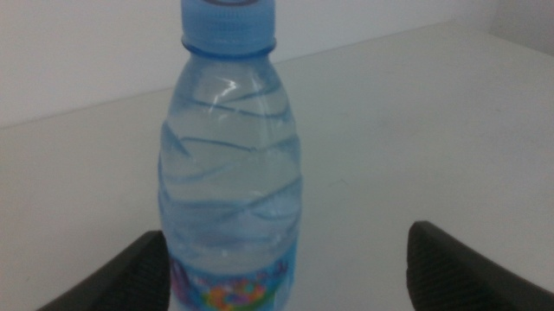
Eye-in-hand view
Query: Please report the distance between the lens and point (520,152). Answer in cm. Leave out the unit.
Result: 37.0
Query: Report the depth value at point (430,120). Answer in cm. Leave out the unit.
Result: 41.7
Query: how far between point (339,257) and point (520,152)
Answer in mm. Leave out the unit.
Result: 231
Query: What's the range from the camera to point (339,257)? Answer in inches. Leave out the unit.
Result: 10.1
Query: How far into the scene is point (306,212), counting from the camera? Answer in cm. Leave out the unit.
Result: 29.1
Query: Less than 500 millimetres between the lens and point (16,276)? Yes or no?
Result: yes
